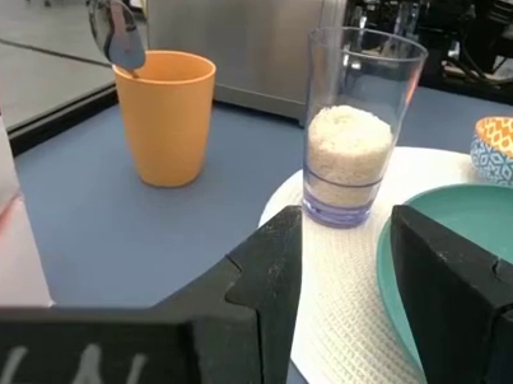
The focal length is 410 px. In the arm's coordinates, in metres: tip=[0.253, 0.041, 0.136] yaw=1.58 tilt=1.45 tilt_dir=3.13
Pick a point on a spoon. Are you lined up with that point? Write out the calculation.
Spoon: pixel (125, 33)
Spot straight below the gripper: below the picture
Error right in the picture ≈ -0.137 m
Error up in the picture ≈ 0.199 m
Picture right, in the arm's axes = (cos(yaw), sin(yaw)) = (cos(1.58), sin(1.58)) = (-0.009, 1.000)
Picture up, in the arm's axes = (-sin(yaw), cos(yaw)) = (-1.000, -0.009)
Move = error right × picture right + error up × picture up = -0.137 × (-0.009, 1.000) + 0.199 × (-1.000, -0.009) = (-0.198, -0.139) m
New position = tip + move = (0.253, 0.041) + (-0.198, -0.139) = (0.055, -0.098) m
Distance to move = √((-0.198)² + (-0.139)²) = 0.242 m
Lined up (within 0.02 m)? 0.242 ≥ 0.02, so no
